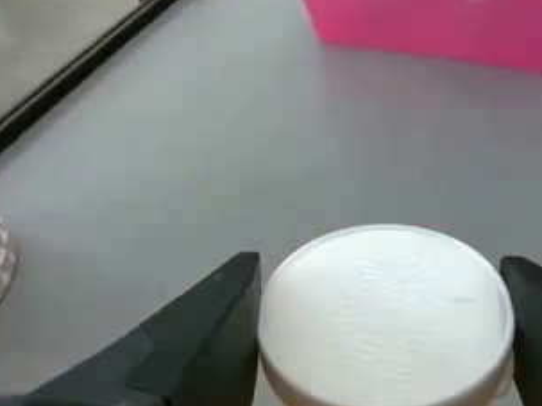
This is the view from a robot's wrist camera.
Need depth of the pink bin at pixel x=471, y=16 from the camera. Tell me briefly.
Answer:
The pink bin at pixel x=471, y=16 has a depth from the camera of 41.8 cm.
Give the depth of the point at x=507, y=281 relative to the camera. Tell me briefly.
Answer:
Looking through the camera, the point at x=507, y=281 is about 9.8 cm away.
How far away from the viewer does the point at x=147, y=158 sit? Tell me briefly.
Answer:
The z-distance from the camera to the point at x=147, y=158 is 46.2 cm.
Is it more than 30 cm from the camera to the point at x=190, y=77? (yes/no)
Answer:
Yes
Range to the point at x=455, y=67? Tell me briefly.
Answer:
The range from the camera to the point at x=455, y=67 is 45.3 cm.
